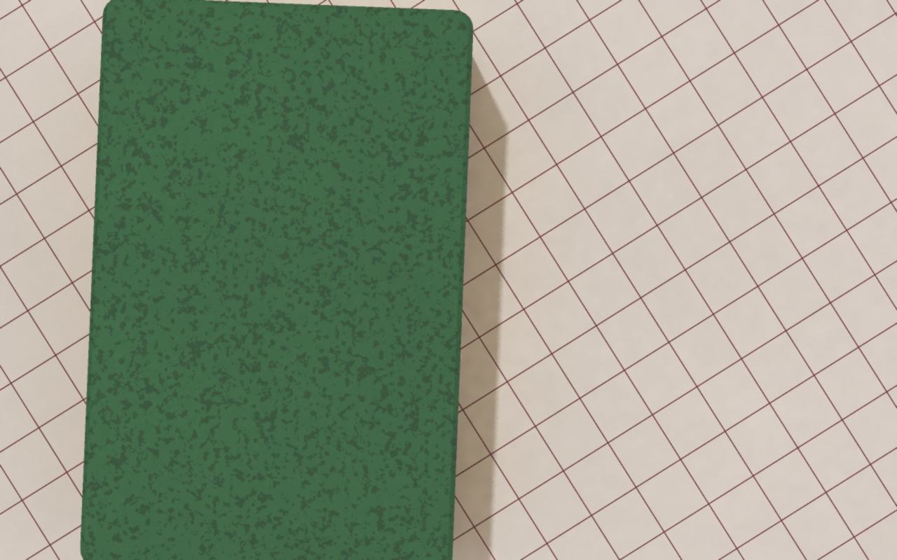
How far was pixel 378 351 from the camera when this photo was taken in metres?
0.348

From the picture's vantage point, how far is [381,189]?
34.8cm

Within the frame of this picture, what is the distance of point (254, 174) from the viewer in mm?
348

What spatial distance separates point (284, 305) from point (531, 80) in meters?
0.082

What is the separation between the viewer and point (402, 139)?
0.348 m

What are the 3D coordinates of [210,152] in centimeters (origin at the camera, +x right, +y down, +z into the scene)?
(-4.7, -2.5, 34.8)

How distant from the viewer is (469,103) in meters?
0.349

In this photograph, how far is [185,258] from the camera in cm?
34.8

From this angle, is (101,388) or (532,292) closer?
(101,388)

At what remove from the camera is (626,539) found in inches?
15.26

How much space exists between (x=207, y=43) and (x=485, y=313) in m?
0.087

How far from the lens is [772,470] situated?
388mm

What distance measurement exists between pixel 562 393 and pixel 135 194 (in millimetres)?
104

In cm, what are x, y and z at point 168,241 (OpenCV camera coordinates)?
(-5.5, -0.8, 34.8)

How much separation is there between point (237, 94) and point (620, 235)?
9.3 cm

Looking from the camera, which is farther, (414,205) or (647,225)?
(647,225)

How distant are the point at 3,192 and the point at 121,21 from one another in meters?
0.061

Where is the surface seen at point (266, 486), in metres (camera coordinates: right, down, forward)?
(-0.036, 0.041, 0.347)

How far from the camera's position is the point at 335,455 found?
0.347m

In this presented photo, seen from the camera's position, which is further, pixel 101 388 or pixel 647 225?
pixel 647 225
